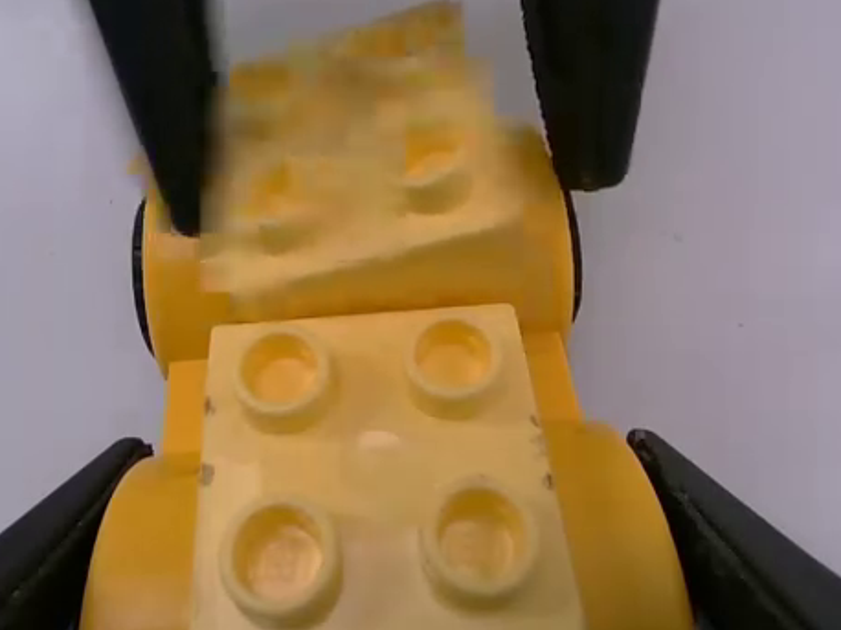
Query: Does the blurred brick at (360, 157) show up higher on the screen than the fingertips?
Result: Yes.
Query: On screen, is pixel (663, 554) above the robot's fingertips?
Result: No.
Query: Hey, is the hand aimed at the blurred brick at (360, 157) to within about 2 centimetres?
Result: No.
